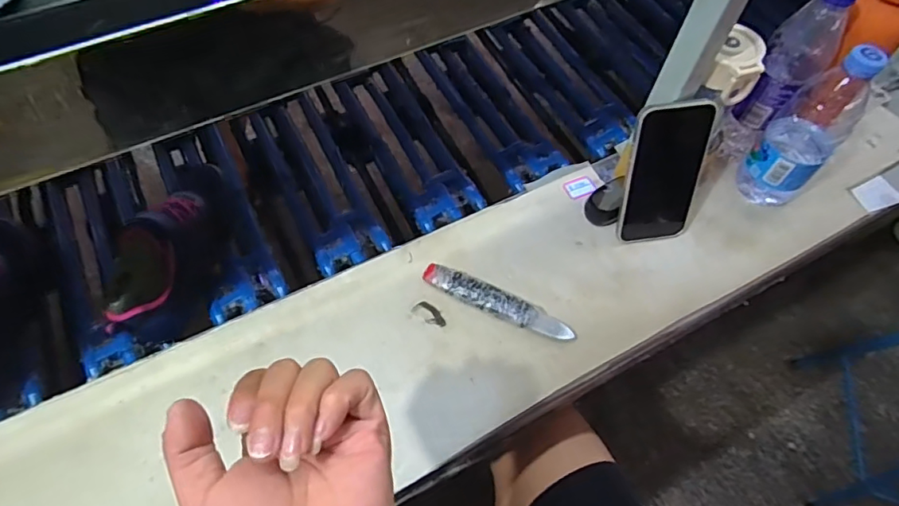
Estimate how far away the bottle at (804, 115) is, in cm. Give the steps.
Edge pixels: (880, 48), (748, 199)
True size across the line of sight ≈ 22.0 cm
Size in pixels = sqrt((880 - 748)^2 + (199 - 48)^2) = 201 px
Focal length ≈ 530 px
Distance = focal length * true size / size in pixels = 530 * 22.0 / 201 = 58.0 cm
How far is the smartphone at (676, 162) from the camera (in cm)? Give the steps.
Edge pixels: (684, 101), (645, 241)
True size across the line of sight ≈ 15.5 cm
Size in pixels = sqrt((684 - 645)^2 + (241 - 101)^2) = 145 px
Distance = focal length * true size / size in pixels = 530 * 15.5 / 145 = 56.7 cm
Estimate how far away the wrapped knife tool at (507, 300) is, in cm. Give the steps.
Edge pixels: (425, 269), (576, 337)
True size across the line of sight ≈ 17.7 cm
Size in pixels = sqrt((576 - 425)^2 + (337 - 269)^2) = 166 px
Distance = focal length * true size / size in pixels = 530 * 17.7 / 166 = 56.5 cm
